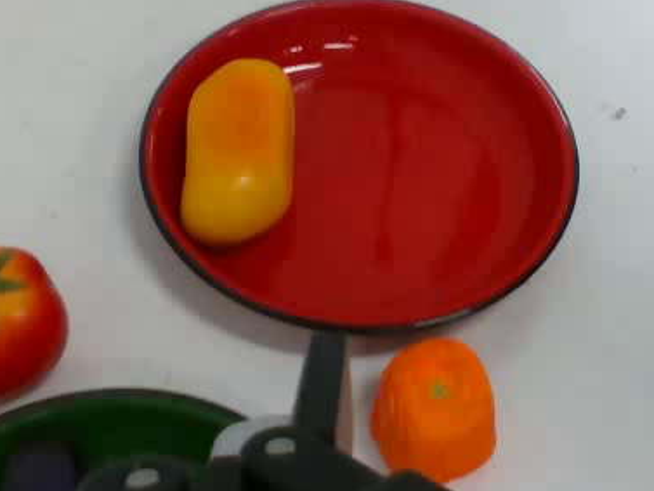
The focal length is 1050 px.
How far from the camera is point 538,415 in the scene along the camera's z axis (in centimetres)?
52.6

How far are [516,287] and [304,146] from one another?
161mm

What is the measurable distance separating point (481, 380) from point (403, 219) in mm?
135

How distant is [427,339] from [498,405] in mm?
51

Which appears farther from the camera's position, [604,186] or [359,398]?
[604,186]

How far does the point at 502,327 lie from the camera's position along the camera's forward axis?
556mm

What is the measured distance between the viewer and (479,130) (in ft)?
2.05

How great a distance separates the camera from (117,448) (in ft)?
1.62

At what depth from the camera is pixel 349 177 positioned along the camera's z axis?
0.61m

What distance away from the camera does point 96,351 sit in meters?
0.54

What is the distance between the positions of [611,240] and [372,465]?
20.2cm

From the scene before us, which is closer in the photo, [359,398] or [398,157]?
[359,398]

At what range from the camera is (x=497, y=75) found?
0.63m

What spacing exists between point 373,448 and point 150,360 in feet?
0.40

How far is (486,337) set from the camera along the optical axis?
55.3cm

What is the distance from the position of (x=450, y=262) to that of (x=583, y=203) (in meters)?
0.10

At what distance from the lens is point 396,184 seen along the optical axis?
1.986ft

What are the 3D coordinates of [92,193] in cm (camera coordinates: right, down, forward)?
(-13.0, -2.9, 60.0)

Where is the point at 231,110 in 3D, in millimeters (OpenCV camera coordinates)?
(-51, -73, 566)

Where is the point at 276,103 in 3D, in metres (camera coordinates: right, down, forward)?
(-0.027, -0.078, 0.575)

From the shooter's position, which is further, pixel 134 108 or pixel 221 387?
pixel 134 108
